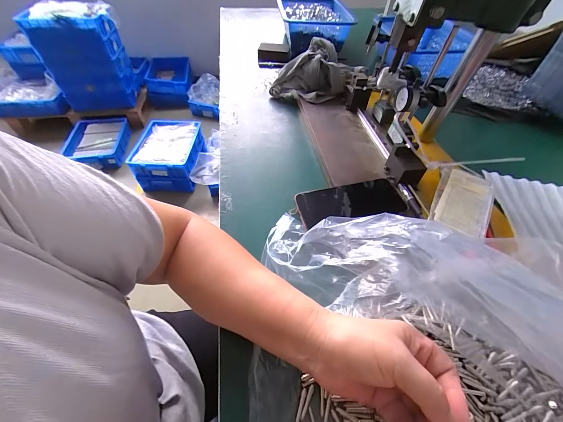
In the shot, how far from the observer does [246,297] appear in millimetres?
243

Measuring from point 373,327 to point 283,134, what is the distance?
0.433 meters

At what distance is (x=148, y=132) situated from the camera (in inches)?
60.05

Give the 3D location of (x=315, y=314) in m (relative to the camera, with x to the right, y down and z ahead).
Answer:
(0.030, 0.090, 0.218)

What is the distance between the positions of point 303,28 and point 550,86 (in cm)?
63.3

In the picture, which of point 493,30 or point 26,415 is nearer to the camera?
point 26,415

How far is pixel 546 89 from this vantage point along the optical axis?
1.865ft

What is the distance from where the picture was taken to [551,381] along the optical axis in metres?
0.249

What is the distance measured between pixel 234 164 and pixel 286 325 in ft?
1.088

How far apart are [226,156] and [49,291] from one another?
0.360 meters

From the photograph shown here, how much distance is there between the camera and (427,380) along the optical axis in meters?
0.178

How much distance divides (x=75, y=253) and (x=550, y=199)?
2.201 feet

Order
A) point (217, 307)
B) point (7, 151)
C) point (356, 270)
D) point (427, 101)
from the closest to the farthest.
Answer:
point (7, 151), point (217, 307), point (356, 270), point (427, 101)

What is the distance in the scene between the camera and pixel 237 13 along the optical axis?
122.7 centimetres

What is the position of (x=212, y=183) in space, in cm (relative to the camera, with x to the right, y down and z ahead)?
(-37.1, -14.6, 134.5)

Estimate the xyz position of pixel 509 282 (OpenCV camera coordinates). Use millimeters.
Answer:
(265, 83, 291)

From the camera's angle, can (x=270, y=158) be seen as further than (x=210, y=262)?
Yes

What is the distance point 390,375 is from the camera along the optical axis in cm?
18.2

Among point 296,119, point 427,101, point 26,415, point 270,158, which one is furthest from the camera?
point 296,119

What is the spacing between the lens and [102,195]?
0.217 m

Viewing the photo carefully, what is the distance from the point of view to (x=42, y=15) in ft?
5.004

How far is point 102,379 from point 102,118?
222.0 centimetres

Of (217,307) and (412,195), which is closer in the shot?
(217,307)
